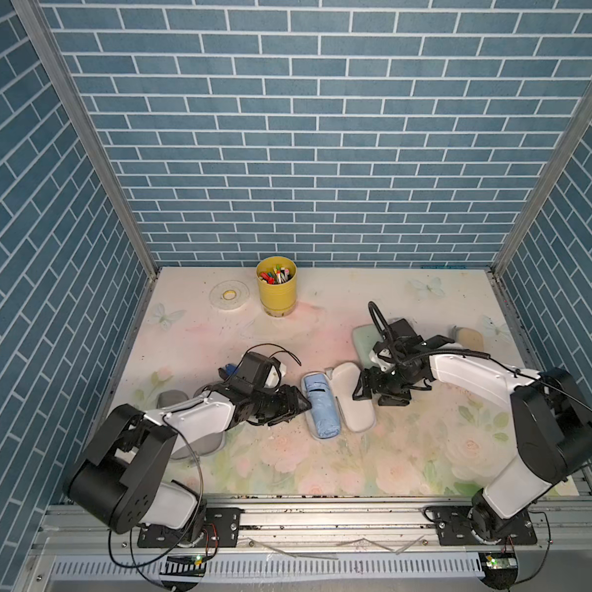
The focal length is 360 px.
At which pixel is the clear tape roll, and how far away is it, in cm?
(230, 294), 115.8 cm
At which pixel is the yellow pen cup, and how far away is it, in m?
(277, 275), 1.012 m
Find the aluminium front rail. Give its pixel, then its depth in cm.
(275, 527), 76.6 cm
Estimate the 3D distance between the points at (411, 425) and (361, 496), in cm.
20.4
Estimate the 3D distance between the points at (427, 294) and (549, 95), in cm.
59.2
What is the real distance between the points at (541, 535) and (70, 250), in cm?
119.9
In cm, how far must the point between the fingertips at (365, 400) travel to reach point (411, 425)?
13.1
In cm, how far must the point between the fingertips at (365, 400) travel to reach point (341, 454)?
13.7
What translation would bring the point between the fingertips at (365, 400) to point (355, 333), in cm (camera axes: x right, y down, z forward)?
-0.8, -15.0, 14.2
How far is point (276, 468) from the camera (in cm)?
83.4
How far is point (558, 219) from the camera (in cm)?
97.6
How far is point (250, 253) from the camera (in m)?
1.218
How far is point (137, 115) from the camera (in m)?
0.880
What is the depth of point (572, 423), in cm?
49.3
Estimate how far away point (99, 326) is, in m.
0.976
